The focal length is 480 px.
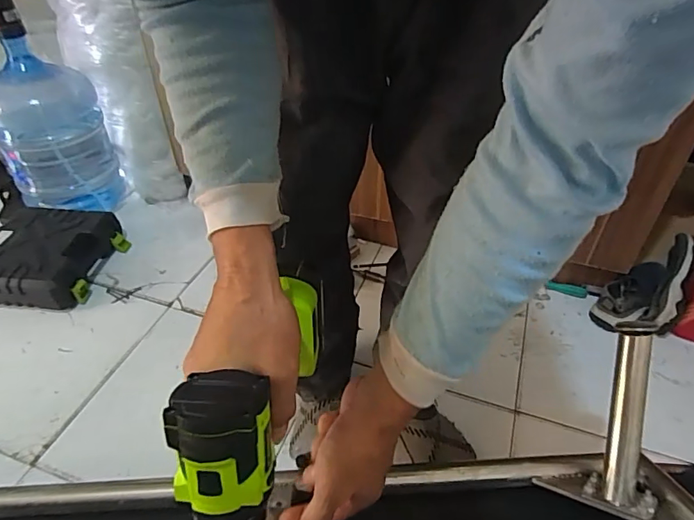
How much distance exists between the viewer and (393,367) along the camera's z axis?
36.7cm

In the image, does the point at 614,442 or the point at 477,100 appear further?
the point at 614,442

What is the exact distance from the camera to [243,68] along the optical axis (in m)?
0.369

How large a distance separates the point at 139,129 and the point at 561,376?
1241 millimetres

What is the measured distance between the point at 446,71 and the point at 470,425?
0.641 m

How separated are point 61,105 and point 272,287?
119.3cm

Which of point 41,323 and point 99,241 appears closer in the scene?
point 41,323

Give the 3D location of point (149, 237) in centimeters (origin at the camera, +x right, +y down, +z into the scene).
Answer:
(-52.7, -6.1, 129.1)

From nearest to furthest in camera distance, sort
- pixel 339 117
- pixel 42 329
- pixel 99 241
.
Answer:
pixel 339 117
pixel 42 329
pixel 99 241

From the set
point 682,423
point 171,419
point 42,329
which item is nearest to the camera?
point 171,419

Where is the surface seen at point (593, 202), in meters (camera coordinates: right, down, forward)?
(0.154, -0.036, 0.294)

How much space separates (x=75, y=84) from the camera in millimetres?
1248

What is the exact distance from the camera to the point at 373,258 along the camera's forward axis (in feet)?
4.188

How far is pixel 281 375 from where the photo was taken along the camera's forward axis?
1.107 ft

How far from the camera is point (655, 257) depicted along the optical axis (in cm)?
120.2

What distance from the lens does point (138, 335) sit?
3.440 ft

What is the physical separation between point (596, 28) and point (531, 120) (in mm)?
82

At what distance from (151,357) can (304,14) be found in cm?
79.7

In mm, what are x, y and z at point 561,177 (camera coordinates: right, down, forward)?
(130, -50, 287)

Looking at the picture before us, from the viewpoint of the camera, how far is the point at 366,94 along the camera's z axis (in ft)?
1.773

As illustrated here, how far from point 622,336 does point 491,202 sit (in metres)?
0.405

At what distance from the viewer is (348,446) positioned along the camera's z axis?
0.381 m
